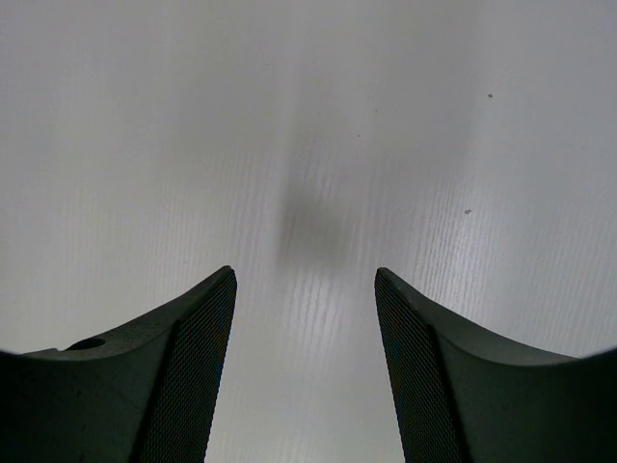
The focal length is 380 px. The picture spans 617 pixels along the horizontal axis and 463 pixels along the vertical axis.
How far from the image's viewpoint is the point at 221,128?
9.82 inches

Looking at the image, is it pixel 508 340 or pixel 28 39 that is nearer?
pixel 508 340

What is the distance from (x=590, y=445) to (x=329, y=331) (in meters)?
0.22

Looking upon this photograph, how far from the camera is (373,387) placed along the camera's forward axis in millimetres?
259

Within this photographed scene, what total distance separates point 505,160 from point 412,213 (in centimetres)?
6.5

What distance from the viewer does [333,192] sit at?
24.6 cm

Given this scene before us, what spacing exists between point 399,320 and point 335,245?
5.58 inches

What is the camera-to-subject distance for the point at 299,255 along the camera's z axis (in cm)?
25.4

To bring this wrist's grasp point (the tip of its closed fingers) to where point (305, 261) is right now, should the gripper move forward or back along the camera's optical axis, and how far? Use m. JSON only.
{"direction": "forward", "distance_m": 0.104}

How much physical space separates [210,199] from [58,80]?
0.444 ft

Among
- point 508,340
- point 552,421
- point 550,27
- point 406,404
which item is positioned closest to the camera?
point 552,421

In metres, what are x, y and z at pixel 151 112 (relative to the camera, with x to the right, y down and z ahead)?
(-0.107, -0.080, 0.254)

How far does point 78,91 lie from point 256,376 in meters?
0.23

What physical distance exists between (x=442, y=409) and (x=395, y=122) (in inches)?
7.64

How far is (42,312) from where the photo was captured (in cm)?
28.3

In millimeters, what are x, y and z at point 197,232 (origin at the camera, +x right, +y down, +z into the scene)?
(-78, 1, 260)

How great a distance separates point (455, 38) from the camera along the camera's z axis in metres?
0.23

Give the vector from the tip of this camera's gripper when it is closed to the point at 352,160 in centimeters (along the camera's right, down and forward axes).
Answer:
(3.0, -6.3, 9.3)

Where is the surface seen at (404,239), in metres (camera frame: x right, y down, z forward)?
(0.061, 0.006, 0.244)

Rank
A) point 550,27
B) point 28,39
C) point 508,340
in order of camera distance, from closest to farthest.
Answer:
point 508,340, point 550,27, point 28,39

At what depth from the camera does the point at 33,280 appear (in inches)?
11.05

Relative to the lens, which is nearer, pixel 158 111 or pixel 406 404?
pixel 406 404

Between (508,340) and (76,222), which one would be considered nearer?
(508,340)

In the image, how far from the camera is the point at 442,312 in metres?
0.10

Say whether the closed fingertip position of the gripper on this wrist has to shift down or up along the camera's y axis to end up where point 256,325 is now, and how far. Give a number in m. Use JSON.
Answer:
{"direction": "down", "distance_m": 0.048}

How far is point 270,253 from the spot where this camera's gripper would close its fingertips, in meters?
0.11

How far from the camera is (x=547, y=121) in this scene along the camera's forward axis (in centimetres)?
22.6
